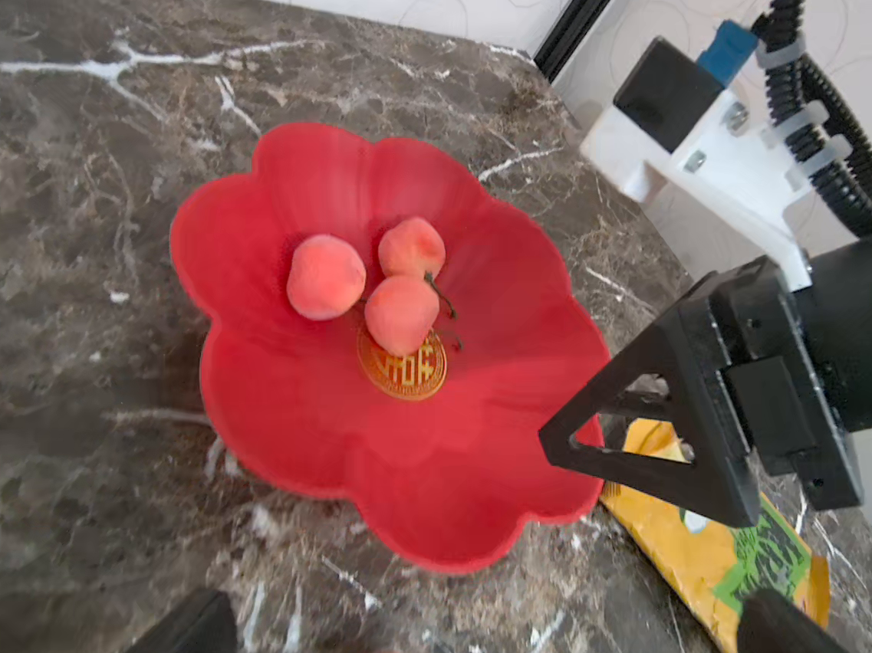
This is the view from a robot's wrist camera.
left/right distance from the fingertips to the red fruit bowl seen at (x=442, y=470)
a. 23 mm left
b. 23 mm right

a. 23 mm left

Is the shiny gold emblem beyond where the jaws end up after a 300 mm advance along their pointing direction?
a. No
b. Yes

a. No

need to line the fingers up with the shiny gold emblem, which way, left or right?
a. left
b. right

a. left

I need the approach-axis distance from the fingertips to the red fruit bowl.
a. 310 mm
b. 611 mm
c. 157 mm
d. 80 mm

c. 157 mm

